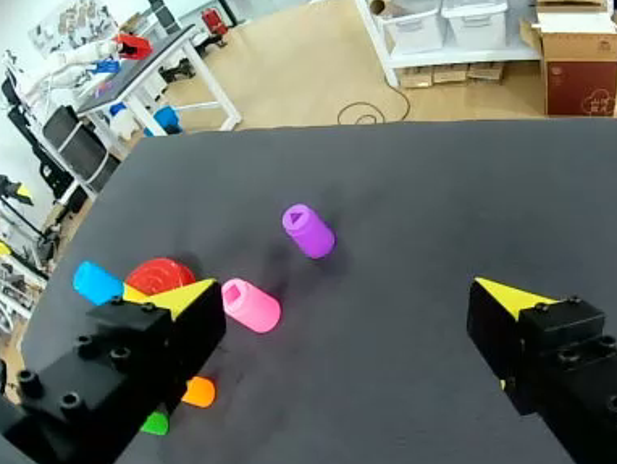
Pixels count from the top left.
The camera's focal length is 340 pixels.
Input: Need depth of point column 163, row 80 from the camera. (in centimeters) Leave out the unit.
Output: 345.3
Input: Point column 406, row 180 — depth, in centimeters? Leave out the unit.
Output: 35.8
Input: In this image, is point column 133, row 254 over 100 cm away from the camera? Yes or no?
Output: no
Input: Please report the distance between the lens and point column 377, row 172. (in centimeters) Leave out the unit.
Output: 38.3
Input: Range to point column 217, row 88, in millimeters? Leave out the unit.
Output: 2085
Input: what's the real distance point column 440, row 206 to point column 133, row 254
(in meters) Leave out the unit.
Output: 0.490
